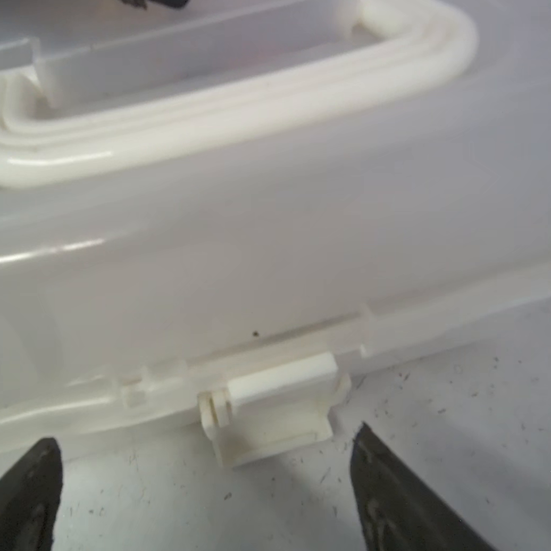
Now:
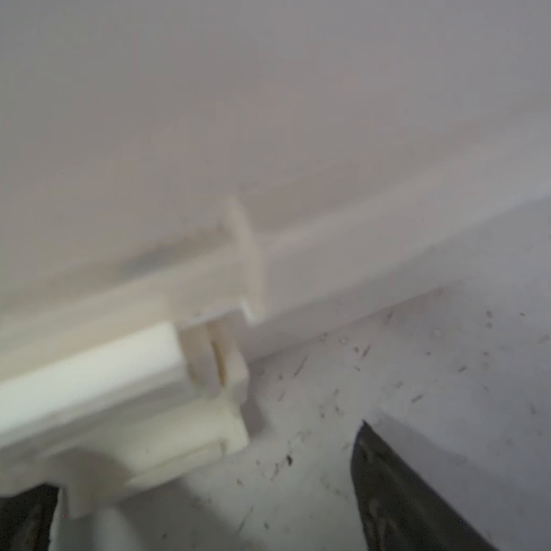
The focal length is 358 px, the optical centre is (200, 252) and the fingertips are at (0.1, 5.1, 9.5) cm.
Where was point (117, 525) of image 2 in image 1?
[238, 477]
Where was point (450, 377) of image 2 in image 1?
[466, 399]
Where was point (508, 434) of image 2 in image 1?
[503, 440]
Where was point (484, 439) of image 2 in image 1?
[486, 441]
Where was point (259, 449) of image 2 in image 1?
[336, 438]
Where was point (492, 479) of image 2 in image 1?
[491, 468]
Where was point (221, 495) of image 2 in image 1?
[309, 459]
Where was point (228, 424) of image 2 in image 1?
[317, 421]
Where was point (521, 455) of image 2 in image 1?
[512, 454]
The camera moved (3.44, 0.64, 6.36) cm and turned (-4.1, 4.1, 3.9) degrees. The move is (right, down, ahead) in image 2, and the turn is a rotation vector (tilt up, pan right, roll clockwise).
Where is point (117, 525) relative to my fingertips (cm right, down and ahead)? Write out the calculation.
Match in image 1: (238, 477)
Lens distortion: small
With the camera's turn undone = (238, 477) rotated by (4.1, -4.1, -3.9) degrees = (225, 439)
Parallax in x = 225 - 117 = 108 px
Pixels from centre = 225 - 200 = 25 px
Depth = (focal length * move right - pixels from centre * move ahead) / parallax = (358 * 3.44 - 25 * 6.36) / 108 = (1231.52 - 159) / 108 = 1072.52 / 108 = 9.9 cm
Right of the camera ≈ -2.3 cm
Down from the camera ≈ 7.1 cm
From the fingertips = (right, down, depth) - fingertips = (-2.3, 7.1, 9.9) - (0.1, 5.1, 9.5) = (-2.4, 2.0, 0.4) cm
Is that point where the fingertips would close? no
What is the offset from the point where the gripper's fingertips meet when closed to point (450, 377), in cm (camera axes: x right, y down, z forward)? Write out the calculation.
Match in image 1: (466, 399)
Lens distortion: small, but non-square pixels can throw off triangulation
Depth by eye ≈ 10.7 cm
Right of the camera ≈ 7.5 cm
Down from the camera ≈ 3.5 cm
From the fingertips = (right, down, depth) - fingertips = (7.5, 3.5, 10.7) - (0.1, 5.1, 9.5) = (7.4, -1.6, 1.2) cm
Is that point where the fingertips would close? no
